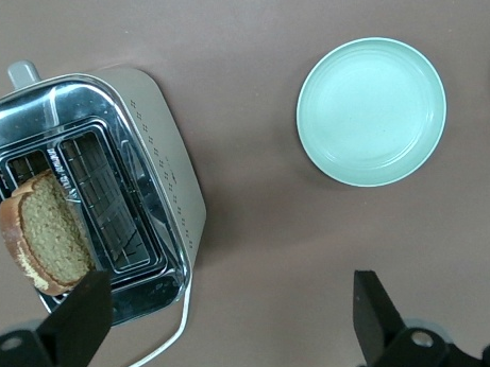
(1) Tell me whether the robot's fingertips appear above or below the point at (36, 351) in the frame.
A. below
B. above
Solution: B. above
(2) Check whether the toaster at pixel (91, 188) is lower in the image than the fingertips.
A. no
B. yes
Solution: A. no
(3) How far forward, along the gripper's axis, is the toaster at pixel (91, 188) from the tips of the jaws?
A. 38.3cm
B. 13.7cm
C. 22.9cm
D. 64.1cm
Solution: C. 22.9cm
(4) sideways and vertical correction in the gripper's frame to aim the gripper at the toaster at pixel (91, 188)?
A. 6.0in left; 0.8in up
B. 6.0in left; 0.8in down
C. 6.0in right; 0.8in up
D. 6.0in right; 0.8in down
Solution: B. 6.0in left; 0.8in down
